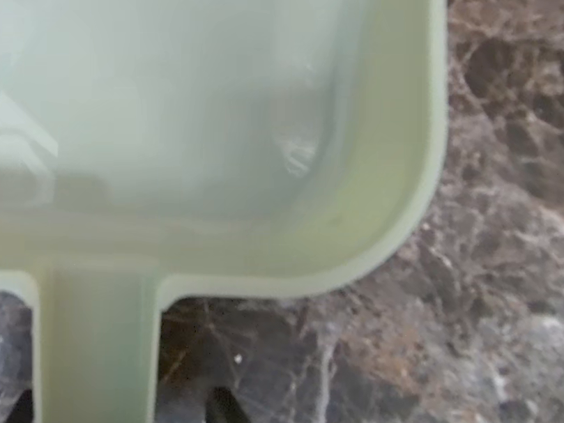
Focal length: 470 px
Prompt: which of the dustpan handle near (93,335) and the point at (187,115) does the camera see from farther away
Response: the point at (187,115)

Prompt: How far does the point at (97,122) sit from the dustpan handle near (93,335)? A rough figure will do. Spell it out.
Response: four centimetres

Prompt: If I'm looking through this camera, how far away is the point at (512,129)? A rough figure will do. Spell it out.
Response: thirteen centimetres

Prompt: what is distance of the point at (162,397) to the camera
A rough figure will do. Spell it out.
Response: eleven centimetres

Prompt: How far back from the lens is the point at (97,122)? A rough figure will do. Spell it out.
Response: nine centimetres

